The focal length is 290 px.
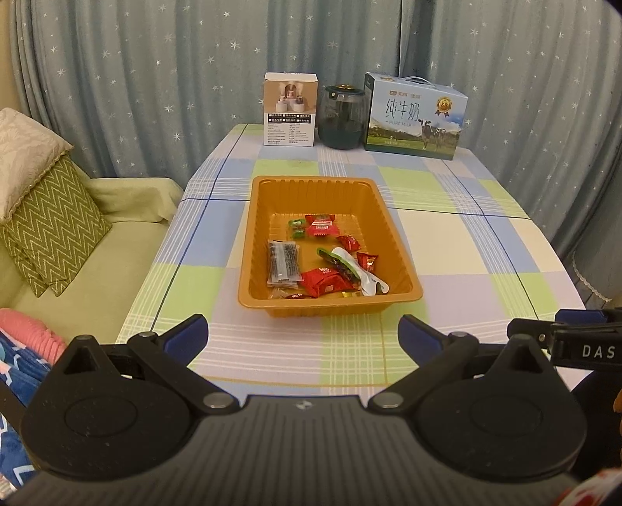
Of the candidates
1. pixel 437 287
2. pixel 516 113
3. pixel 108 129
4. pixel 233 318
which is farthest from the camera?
pixel 108 129

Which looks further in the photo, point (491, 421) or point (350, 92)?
point (350, 92)

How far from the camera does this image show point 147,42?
2.297 ft

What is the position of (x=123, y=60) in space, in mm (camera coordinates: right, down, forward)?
(-664, -681, 747)

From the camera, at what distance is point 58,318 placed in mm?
665

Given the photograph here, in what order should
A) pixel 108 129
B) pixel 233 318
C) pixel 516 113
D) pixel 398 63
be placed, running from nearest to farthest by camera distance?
pixel 233 318
pixel 398 63
pixel 516 113
pixel 108 129

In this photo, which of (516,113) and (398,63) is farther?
(516,113)

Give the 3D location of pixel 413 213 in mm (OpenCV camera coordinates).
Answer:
(219, -66, 552)

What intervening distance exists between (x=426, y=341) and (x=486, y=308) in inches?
14.69

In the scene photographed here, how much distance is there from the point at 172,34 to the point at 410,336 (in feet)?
3.378

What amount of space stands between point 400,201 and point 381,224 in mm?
176

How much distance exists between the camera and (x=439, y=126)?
69.3cm

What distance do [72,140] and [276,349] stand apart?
1269 mm

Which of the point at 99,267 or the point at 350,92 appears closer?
the point at 350,92

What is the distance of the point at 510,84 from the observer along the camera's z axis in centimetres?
71.8

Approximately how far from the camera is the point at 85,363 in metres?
0.071

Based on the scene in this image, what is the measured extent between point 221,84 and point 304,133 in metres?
0.381

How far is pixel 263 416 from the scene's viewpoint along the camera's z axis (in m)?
0.055

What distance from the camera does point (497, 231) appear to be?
52.7 cm

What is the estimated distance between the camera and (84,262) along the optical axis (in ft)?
2.743

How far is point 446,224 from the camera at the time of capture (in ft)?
1.753

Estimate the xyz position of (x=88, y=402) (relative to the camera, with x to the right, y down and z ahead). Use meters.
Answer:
(-0.052, 0.037, 0.048)

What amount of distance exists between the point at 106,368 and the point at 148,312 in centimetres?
33.8
